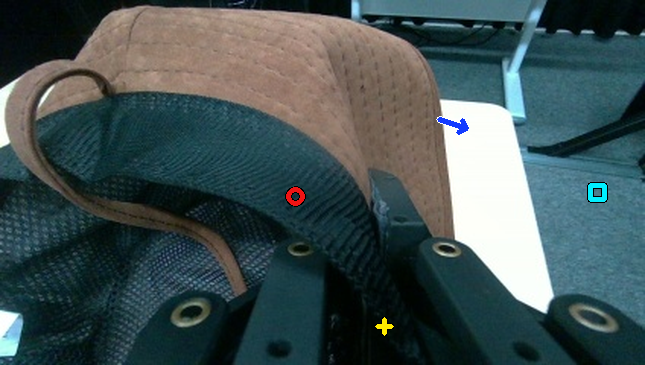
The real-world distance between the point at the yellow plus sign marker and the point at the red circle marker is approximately 0.03 m.
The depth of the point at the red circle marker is 0.08 m.
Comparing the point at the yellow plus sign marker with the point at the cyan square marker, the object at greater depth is the point at the cyan square marker.
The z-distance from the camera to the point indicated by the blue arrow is 0.41 m.
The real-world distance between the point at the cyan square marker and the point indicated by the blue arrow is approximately 0.99 m.
